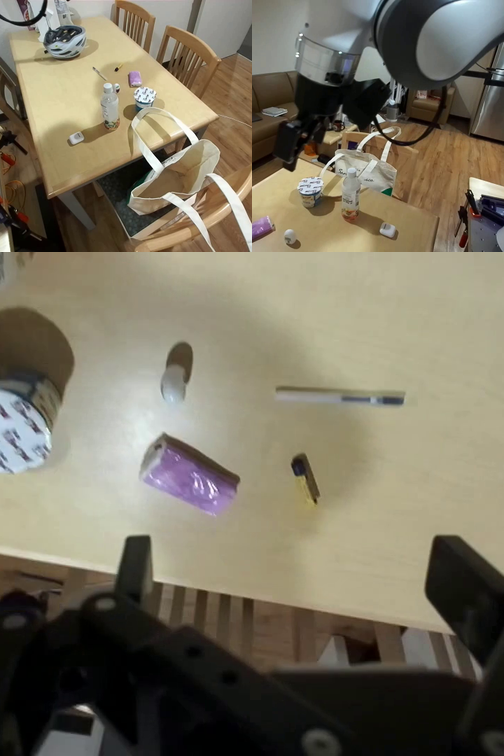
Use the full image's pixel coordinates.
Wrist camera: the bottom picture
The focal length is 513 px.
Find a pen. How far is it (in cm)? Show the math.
Location: (338, 397)
Endpoints: (276, 394), (403, 400)
Size in pixels = sqrt((403 - 276)^2 + (400 - 394)^2) = 127 px
Physical size: about 13.9 cm
Depth = focal length * physical size / size in pixels = 513 * 13.9 / 127 = 56.1 cm
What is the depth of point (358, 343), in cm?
52.8
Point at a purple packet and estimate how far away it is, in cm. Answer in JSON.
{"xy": [191, 479], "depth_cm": 62.0}
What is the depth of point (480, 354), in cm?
52.8
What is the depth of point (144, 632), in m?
0.10
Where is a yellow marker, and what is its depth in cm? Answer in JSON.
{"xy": [304, 479], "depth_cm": 62.2}
